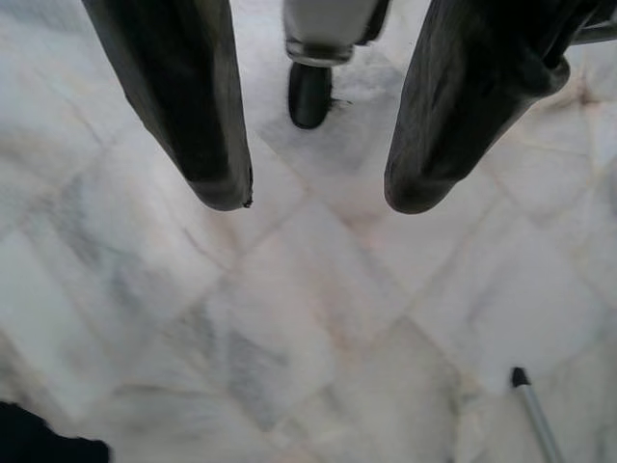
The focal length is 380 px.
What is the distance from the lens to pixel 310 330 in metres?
0.66

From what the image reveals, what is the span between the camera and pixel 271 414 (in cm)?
67.4

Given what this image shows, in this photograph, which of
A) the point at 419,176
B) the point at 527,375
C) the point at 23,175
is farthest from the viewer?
the point at 527,375

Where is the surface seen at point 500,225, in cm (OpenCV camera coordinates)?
(34.1, -2.0, 68.0)

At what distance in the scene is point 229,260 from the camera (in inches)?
25.20

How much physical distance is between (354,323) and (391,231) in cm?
17.4

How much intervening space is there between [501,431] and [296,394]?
0.42m

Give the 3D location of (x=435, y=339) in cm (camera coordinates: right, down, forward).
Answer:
(22.7, 18.6, 68.8)

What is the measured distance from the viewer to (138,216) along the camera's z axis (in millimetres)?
623

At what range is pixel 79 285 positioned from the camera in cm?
62.5

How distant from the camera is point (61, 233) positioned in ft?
2.03

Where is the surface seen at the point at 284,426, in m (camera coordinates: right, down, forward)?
(-0.045, 0.341, 0.679)

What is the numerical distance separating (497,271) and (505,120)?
27.68 inches

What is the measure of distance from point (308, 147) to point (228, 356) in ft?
1.25

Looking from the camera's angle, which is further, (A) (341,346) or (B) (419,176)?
(A) (341,346)

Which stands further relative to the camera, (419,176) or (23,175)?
(23,175)

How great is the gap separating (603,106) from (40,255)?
0.99 metres

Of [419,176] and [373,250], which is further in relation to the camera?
[373,250]

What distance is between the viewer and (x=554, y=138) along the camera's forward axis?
0.67 meters

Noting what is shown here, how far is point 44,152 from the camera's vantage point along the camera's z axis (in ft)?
2.01

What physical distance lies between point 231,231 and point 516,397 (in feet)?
2.07

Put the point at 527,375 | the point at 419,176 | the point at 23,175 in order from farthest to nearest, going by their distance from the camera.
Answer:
the point at 527,375
the point at 23,175
the point at 419,176

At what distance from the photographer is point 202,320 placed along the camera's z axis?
646 millimetres
